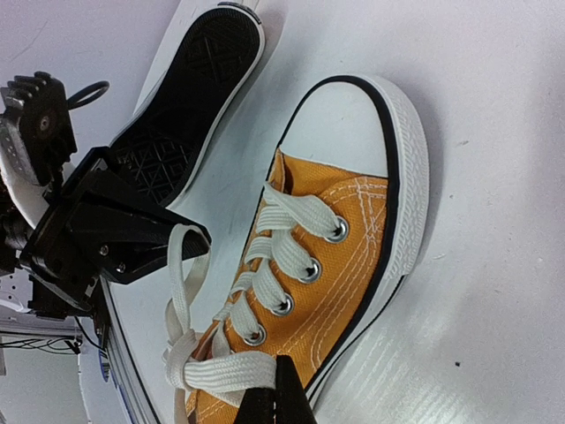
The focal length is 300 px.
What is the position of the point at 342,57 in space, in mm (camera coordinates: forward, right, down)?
(171, 42, -97)

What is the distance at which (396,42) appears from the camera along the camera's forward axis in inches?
5.61

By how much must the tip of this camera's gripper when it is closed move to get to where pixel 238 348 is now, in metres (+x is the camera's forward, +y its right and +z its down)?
(0.018, -0.017, 0.002)

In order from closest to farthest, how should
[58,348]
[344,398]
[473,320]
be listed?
[473,320] < [344,398] < [58,348]

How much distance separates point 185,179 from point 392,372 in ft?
0.773

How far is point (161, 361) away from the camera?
29.9cm

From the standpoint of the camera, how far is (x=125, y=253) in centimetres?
17.5

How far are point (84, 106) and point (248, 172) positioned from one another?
0.516 m

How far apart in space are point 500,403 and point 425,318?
51 mm

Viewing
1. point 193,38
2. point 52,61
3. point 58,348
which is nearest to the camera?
point 193,38

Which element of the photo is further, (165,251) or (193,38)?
(193,38)

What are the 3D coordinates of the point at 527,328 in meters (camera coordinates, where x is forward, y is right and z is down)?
(0.082, 0.094, 0.043)

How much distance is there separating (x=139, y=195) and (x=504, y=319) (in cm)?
18.5

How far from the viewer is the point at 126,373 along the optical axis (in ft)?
1.191

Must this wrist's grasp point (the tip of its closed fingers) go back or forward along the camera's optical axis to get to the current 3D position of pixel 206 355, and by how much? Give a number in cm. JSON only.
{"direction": "forward", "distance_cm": 1.9}

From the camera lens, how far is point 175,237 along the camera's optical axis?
147 millimetres

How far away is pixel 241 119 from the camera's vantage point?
244mm

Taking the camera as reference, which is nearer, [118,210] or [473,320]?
[473,320]

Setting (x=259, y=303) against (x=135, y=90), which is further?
(x=135, y=90)

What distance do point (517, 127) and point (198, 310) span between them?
0.844ft

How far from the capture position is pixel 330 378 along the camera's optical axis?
14.3cm

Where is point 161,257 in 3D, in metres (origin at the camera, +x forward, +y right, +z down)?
(0.172, -0.069, 0.027)

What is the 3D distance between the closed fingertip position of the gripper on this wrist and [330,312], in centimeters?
2.6

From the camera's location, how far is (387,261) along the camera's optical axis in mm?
104

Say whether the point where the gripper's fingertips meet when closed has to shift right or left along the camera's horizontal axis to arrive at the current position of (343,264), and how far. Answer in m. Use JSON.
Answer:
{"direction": "right", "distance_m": 0.021}

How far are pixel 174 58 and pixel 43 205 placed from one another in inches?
5.90

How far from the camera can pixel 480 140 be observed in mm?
107
